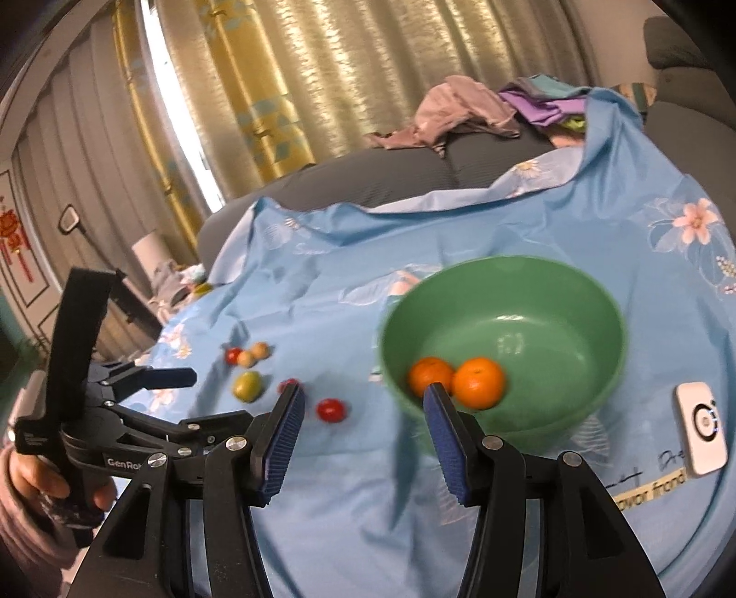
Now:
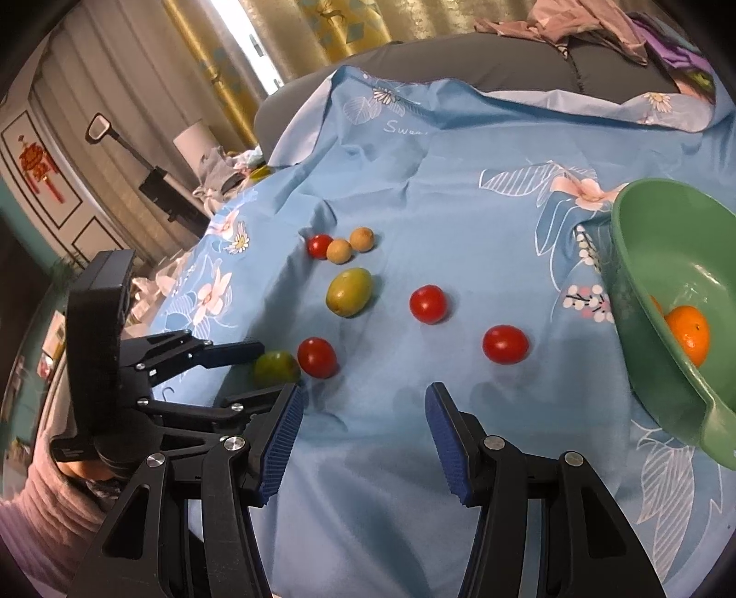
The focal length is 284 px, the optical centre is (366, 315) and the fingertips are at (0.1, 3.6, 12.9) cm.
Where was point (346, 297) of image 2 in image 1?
[243, 389]
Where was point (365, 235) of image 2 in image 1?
[262, 347]
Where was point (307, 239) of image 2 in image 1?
[227, 350]
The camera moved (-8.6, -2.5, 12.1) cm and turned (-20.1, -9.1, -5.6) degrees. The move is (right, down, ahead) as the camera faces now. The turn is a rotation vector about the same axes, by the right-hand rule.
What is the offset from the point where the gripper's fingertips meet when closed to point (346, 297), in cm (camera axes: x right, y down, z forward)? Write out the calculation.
Match in image 1: (243, 389)
Lens distortion: too large to triangulate
Depth ≈ 23.1 cm
Right of the camera = (x - centre x) · depth / focal length = (346 - 366) · 23.1 / 284 = -1.6 cm
Down from the camera = (y - centre y) · depth / focal length = (297 - 315) · 23.1 / 284 = -1.5 cm
From the fingertips = (right, down, depth) - fingertips = (-1.6, -1.5, 23.1) - (0.1, 3.6, 12.9) = (-1.7, -5.1, 10.2) cm
Between the fingers? no
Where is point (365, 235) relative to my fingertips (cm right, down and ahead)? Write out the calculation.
Match in image 1: (262, 347)
Lens distortion: too large to triangulate
Depth ≈ 28.3 cm
Right of the camera ≈ -0.1 cm
Down from the camera ≈ -8.2 cm
From the fingertips = (right, down, depth) - fingertips = (-0.1, -8.2, 28.3) - (0.1, 3.6, 12.9) = (-0.2, -11.8, 15.4) cm
Between the fingers? no
